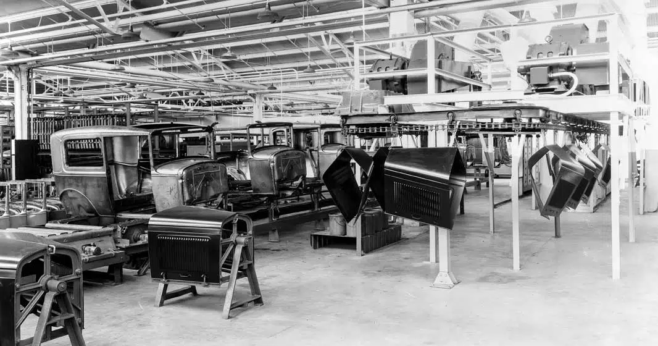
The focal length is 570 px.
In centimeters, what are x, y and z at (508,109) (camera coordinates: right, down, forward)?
(188, -67, 602)

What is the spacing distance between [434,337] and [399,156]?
2.16 m

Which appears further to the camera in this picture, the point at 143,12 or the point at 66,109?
the point at 66,109

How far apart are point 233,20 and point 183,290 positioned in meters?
8.06

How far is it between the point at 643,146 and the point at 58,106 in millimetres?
16995

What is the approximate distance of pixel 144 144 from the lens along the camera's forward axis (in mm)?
11656

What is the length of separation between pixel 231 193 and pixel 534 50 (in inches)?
223

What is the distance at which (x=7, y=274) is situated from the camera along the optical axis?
3.64m

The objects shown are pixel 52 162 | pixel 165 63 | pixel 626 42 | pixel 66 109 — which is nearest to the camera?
pixel 52 162

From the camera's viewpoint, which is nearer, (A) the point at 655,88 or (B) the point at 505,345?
(B) the point at 505,345

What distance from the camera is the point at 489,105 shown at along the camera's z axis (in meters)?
6.82

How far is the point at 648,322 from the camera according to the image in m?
5.12

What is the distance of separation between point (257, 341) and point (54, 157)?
4645 millimetres

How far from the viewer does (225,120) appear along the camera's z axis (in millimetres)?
32250

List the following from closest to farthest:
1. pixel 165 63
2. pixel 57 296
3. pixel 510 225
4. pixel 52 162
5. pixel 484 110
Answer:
1. pixel 57 296
2. pixel 484 110
3. pixel 52 162
4. pixel 510 225
5. pixel 165 63

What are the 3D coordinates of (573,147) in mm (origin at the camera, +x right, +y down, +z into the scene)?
(3412, -349, 8031)

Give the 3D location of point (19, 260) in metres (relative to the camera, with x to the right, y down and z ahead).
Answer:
(-1.98, 0.56, 3.67)

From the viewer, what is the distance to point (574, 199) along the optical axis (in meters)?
8.01

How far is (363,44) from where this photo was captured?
809 cm

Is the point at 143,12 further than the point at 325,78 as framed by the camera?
No

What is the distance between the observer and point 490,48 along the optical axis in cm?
1725

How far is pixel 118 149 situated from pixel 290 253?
293 centimetres

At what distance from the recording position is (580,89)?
25.0ft
